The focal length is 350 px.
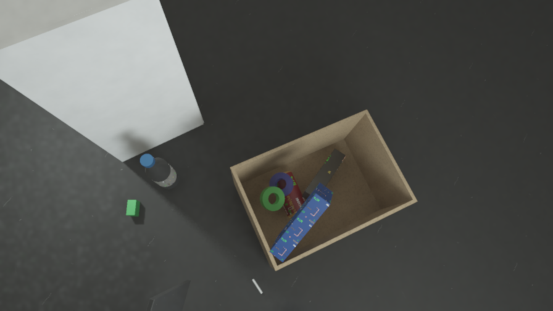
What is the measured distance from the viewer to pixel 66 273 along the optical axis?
3.108 feet

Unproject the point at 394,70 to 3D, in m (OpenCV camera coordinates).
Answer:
(0.400, -0.289, 1.184)

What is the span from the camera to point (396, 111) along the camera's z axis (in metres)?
1.145

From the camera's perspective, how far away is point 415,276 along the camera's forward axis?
1.013 metres

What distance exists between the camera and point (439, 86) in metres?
1.181

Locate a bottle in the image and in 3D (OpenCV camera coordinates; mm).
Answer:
[160, 171], at (-292, 41, 873)

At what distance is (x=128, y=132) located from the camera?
893 mm

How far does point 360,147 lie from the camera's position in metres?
1.008

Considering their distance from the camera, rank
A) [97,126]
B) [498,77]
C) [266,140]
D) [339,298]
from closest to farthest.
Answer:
[97,126] < [339,298] < [266,140] < [498,77]

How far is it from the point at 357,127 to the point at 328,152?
14.6 cm

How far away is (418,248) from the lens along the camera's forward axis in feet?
3.393

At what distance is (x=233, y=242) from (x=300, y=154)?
320mm

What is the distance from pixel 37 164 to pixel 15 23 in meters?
0.650

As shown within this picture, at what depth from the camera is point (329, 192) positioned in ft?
2.604

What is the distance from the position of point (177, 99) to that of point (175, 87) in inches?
2.29

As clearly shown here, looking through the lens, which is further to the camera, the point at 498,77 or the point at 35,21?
the point at 498,77

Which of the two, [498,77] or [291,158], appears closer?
[291,158]

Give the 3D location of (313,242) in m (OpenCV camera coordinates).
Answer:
(0.107, 0.253, 1.014)

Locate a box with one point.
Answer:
(325, 172)
